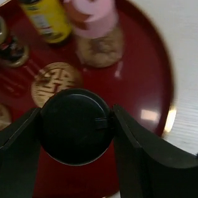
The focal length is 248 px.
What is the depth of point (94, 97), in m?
0.14
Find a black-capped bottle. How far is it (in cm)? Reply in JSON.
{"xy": [73, 130], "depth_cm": 12.9}
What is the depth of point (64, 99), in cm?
13.3
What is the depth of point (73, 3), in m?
0.24
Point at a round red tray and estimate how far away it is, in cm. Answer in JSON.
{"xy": [149, 68], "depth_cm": 31.8}
